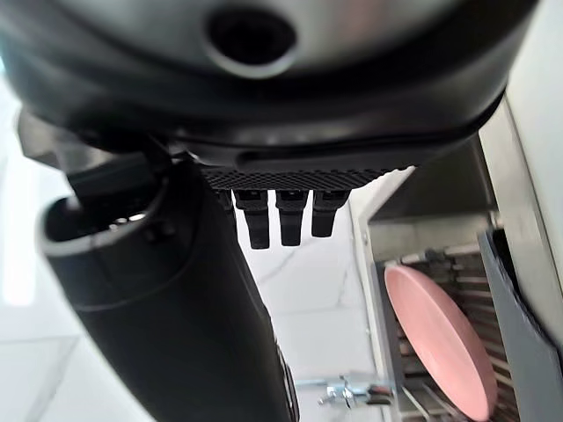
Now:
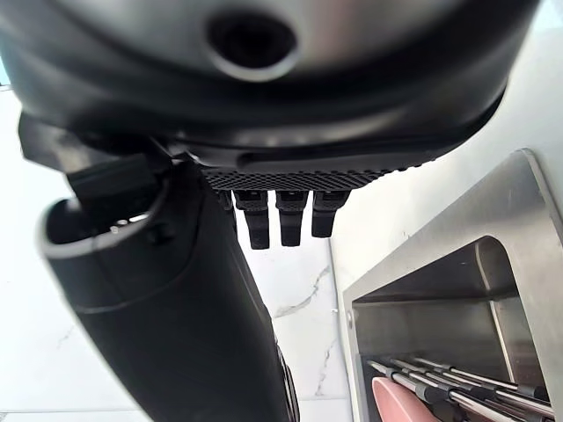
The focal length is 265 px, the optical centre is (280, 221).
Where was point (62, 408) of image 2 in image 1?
hidden
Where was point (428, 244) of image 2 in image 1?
hidden
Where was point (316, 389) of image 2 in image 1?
[336, 301]
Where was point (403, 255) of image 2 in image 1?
hidden
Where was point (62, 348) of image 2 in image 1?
hidden
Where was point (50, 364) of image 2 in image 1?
hidden
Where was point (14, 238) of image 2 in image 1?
[51, 187]
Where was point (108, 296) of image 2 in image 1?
on the gripper
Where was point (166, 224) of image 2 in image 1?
on the gripper
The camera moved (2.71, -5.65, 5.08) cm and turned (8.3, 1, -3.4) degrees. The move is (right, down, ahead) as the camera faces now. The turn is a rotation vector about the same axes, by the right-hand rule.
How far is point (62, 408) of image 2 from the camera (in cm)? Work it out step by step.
Same point in image 1: hidden, so can't triangulate
Depth by eye ≈ 47.3 cm
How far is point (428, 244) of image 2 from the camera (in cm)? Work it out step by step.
Same point in image 1: hidden, so can't triangulate
Depth by eye ≈ 12.9 cm
